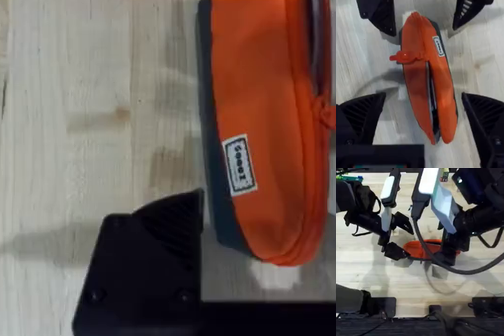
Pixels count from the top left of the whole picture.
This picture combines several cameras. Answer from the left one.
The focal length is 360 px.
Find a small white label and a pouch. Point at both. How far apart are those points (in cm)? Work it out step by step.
Small white label: pixel (237, 164), depth ≈ 22.7 cm
Pouch: pixel (263, 124), depth ≈ 20.8 cm
Gap in the image plane ≈ 2.6 cm
Depth gap = 22.7 − 20.8 = 1.9 cm
Straight-line distance = √(gap in the image plane² + depth gap²) = √(2.6² + 1.9²) = 3.2 cm
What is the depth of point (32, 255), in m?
0.24
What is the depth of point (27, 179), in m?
0.25
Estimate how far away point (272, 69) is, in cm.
20.2
